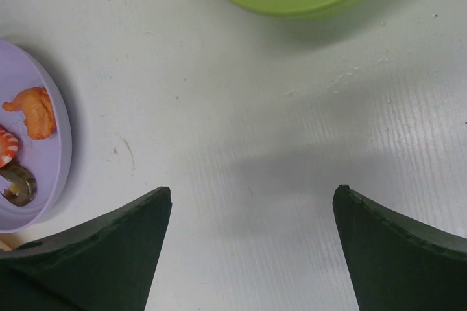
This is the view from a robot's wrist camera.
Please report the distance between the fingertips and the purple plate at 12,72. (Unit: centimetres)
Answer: 31.2
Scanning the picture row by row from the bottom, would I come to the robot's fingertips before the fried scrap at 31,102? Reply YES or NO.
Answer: YES
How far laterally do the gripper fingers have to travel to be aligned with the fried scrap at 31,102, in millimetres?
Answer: 212 left
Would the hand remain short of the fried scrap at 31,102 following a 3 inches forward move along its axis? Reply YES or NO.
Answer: YES
